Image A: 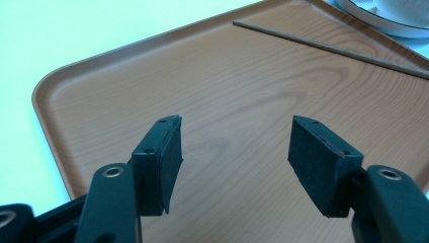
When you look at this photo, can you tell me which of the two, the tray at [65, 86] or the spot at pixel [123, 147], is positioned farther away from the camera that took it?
the tray at [65, 86]
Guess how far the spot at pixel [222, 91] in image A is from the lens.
21.8 centimeters
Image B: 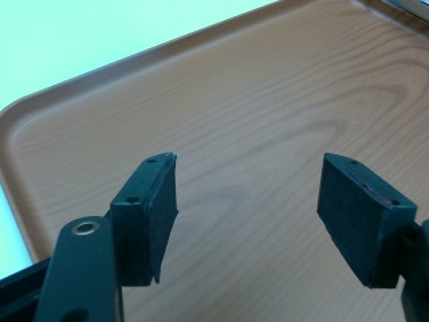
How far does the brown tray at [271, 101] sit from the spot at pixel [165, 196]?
16.3 centimeters
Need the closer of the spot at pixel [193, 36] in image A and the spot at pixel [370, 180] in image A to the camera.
the spot at pixel [370, 180] in image A
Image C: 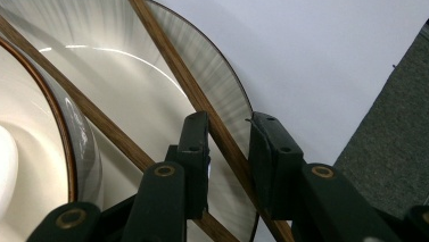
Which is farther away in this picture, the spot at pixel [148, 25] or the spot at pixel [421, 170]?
the spot at pixel [421, 170]
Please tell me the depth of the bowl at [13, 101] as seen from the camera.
10.6 centimeters
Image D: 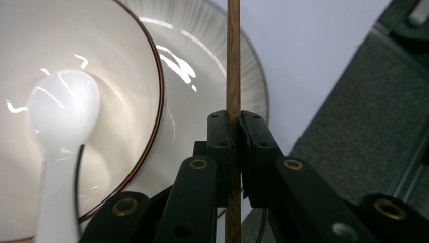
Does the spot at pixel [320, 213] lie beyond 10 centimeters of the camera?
no
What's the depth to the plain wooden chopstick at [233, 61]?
11.8 centimeters
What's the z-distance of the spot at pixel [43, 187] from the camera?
8.9 centimeters
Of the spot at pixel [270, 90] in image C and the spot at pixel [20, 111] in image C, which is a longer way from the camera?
the spot at pixel [270, 90] in image C
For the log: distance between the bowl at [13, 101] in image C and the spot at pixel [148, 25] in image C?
7.1 centimeters
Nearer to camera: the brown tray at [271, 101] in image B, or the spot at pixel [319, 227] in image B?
the spot at pixel [319, 227] in image B
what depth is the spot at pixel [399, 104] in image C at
85.5 centimeters
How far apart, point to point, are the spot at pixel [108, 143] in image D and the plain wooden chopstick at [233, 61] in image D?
9.3 centimeters
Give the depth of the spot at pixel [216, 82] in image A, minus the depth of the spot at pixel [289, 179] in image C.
15.0 centimeters
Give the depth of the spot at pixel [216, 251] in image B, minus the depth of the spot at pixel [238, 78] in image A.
-6.9 centimeters
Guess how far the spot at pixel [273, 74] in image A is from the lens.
23.9 centimeters
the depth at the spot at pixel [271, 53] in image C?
15.7 centimeters
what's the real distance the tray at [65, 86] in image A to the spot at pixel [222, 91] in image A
14.9 centimeters
